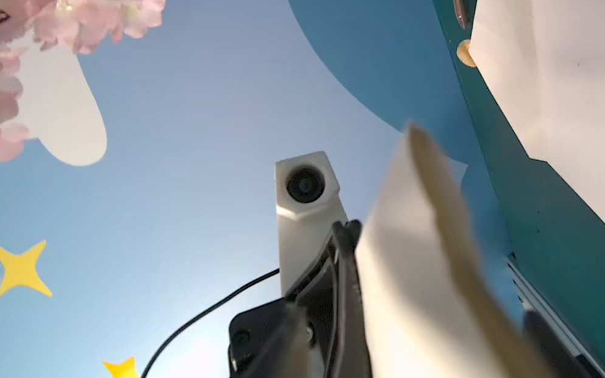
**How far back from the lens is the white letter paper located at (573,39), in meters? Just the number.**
0.221

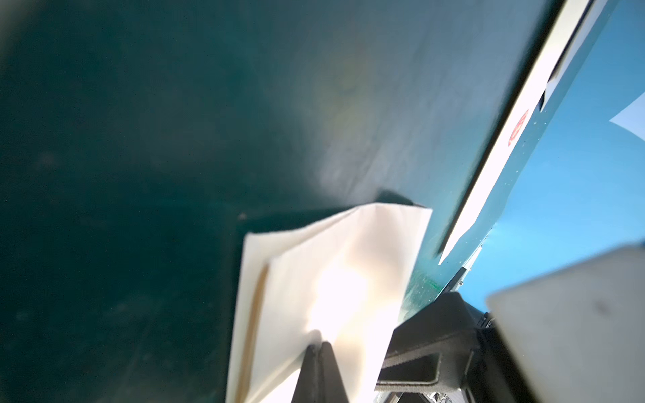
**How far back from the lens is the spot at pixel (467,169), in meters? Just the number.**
0.141

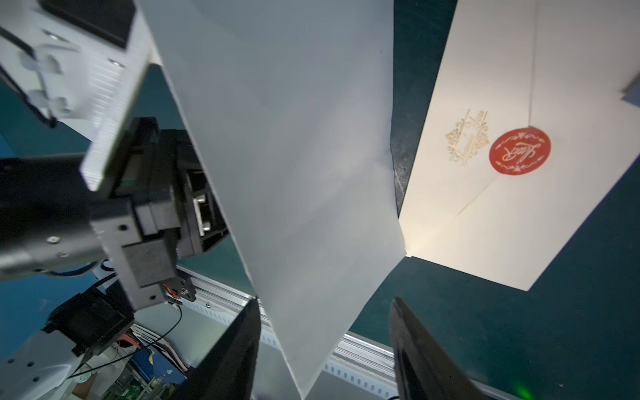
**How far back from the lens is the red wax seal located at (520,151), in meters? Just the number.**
0.141

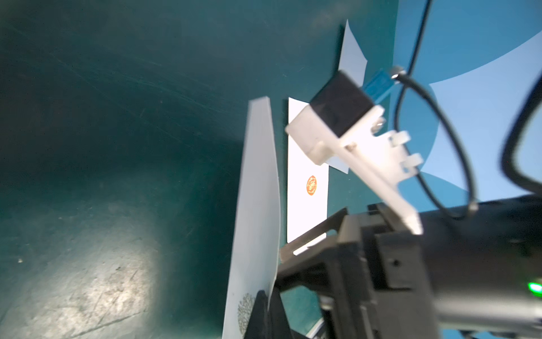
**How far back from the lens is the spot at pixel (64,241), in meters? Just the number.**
0.117

